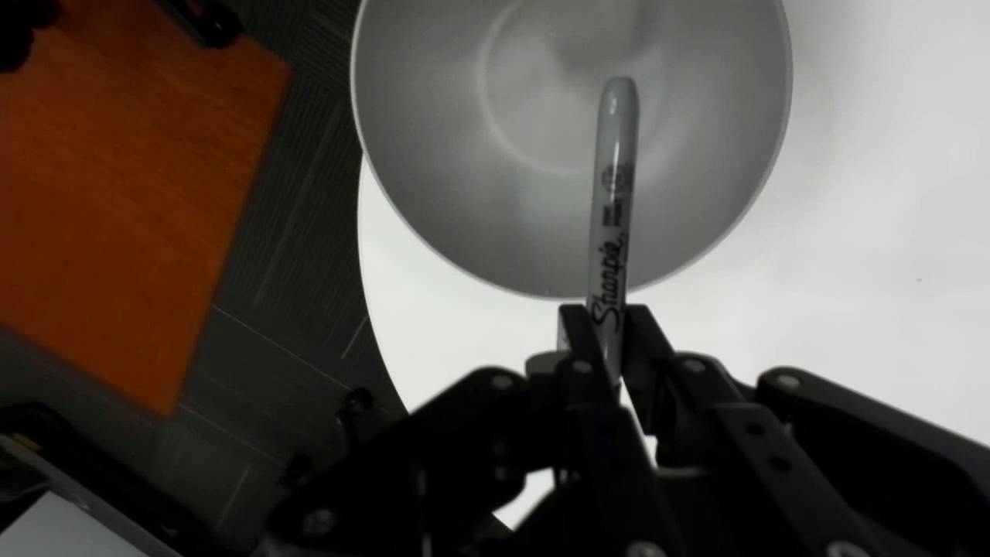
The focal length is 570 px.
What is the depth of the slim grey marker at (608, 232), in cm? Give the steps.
Actual span ≈ 1.1 cm
Edges: (590, 231), (628, 234)
Apparent span = √((628 - 590)² + (234 - 231)²) = 38 px
Depth = focal length × actual span / apparent span = 570 × 1.1 / 38 = 16.5 cm
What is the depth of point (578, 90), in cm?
28.0
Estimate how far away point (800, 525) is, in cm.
7.4
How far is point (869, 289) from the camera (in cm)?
29.9
